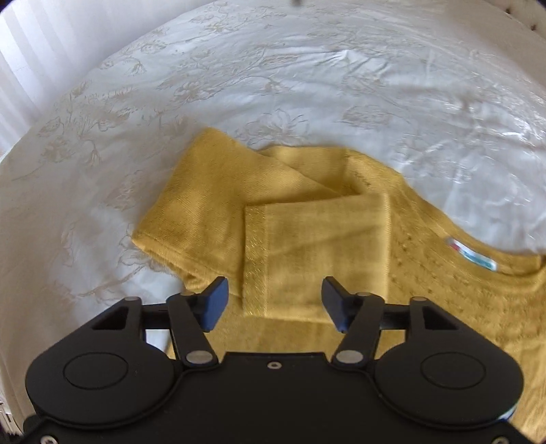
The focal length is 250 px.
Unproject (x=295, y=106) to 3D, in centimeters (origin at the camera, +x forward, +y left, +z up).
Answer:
(26.8, -2.2, 13.1)

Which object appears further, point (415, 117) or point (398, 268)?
point (415, 117)

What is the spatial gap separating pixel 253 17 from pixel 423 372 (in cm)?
65.0

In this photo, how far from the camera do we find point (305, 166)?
222 millimetres

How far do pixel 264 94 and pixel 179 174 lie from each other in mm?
153

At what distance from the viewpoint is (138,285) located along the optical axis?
0.188m

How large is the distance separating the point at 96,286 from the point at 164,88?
0.307 metres

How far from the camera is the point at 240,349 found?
0.161m

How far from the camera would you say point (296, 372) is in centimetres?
5.2

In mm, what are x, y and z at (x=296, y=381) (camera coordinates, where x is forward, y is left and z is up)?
(50, -4, -36)

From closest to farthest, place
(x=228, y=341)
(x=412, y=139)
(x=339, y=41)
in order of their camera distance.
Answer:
(x=228, y=341), (x=412, y=139), (x=339, y=41)

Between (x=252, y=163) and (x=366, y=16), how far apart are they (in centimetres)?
55.4

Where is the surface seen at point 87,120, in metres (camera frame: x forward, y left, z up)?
(0.308, 0.309, 0.168)

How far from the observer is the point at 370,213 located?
18.5 cm

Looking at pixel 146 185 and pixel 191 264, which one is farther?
pixel 146 185

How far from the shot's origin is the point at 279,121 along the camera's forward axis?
257 mm

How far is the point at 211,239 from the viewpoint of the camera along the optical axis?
19.2 centimetres

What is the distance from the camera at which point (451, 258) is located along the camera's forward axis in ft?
0.564

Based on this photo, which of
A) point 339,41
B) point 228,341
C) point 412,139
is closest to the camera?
point 228,341

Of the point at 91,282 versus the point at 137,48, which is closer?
the point at 91,282

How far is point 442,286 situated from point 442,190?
91 mm

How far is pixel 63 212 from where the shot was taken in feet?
0.761

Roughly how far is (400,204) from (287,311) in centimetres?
12.7
